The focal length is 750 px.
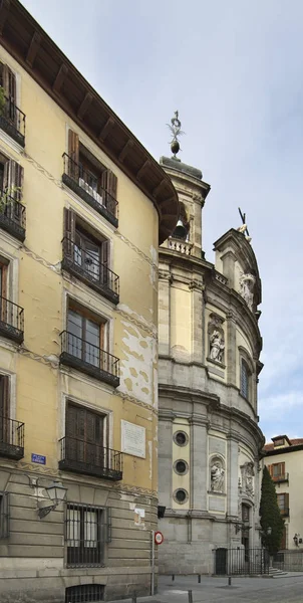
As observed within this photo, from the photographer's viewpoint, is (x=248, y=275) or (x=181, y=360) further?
(x=248, y=275)

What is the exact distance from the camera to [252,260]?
169 feet

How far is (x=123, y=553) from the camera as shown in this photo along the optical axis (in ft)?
77.0

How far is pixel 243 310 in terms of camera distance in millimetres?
47750

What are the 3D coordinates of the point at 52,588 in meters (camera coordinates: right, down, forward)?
(-2.64, 7.67, 19.95)

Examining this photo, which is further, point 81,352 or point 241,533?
point 241,533

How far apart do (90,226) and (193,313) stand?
17927mm

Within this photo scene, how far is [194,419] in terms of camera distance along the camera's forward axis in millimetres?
40281

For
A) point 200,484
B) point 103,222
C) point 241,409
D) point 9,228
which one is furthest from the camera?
point 241,409

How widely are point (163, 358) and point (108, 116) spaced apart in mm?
17456

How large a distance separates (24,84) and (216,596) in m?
17.9

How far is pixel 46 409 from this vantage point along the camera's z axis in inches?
821

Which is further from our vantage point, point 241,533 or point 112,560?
point 241,533

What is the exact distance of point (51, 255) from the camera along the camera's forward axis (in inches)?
878

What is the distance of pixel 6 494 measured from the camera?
1873cm

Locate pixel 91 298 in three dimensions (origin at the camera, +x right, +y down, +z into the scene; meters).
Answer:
(-1.92, -0.08, 24.00)

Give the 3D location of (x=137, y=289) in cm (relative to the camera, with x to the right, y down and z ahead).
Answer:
(-49, -42, 2706)

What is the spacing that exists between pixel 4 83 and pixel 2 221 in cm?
437

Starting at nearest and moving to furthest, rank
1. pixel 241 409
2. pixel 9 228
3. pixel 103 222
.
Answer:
pixel 9 228, pixel 103 222, pixel 241 409

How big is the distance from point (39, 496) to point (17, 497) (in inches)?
37.2

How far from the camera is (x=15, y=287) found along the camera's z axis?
20469 mm

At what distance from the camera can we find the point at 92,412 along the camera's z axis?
23281 millimetres

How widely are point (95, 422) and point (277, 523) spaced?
1520 inches
